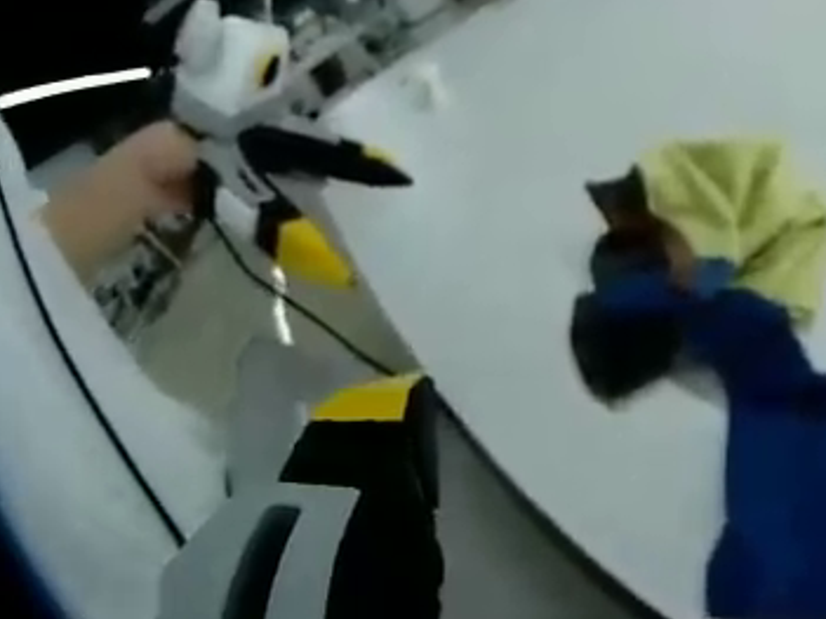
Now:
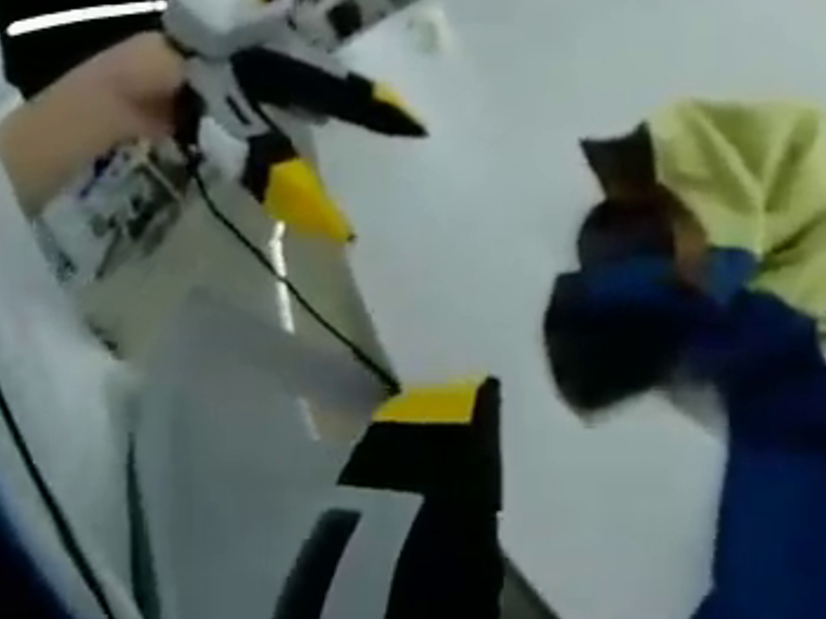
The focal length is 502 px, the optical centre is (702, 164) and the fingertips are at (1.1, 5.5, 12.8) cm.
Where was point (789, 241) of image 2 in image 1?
[760, 249]
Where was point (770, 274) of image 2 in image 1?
[748, 276]
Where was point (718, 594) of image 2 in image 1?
[731, 534]
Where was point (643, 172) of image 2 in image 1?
[638, 205]
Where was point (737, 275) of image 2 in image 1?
[720, 279]
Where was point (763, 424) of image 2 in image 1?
[754, 394]
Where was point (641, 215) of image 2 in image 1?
[640, 240]
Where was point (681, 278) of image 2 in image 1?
[676, 287]
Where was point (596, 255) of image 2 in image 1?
[607, 276]
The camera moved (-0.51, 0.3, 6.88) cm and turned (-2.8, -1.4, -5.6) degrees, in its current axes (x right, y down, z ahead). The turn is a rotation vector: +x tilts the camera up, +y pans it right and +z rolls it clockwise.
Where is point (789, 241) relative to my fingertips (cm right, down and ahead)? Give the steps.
Same point in image 1: (760, 249)
Lens distortion: small
Corrected for the turn = (760, 249) rotated by (2.8, 1.4, 5.6) degrees = (765, 230)
Disparity in x = 765 - 789 = -24 px
Pixels from centre = 765 - 702 = 63 px
Depth = (focal length · move right - pixels from centre · move ahead) / disparity = (502 · (-0.51) - 63 · 6.88) / (-24) = (-256.02 - 433.44) / (-24) = -689.46 / (-24) = 28.7 cm
Right of the camera ≈ 5.1 cm
Down from the camera ≈ 4.5 cm
Offset = (right, down, depth) - fingertips = (5.1, 4.5, 28.7) - (1.1, 5.5, 12.8) = (4.0, -1.0, 15.9) cm
Between the fingers? no
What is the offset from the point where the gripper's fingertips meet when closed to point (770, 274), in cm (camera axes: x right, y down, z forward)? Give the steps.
Same point in image 1: (748, 276)
Lens distortion: too large to triangulate
Depth by eye ≈ 28.6 cm
Right of the camera ≈ 4.0 cm
Down from the camera ≈ 6.4 cm
Offset = (right, down, depth) - fingertips = (4.0, 6.4, 28.6) - (1.1, 5.5, 12.8) = (2.9, 0.9, 15.8) cm
Between the fingers? no
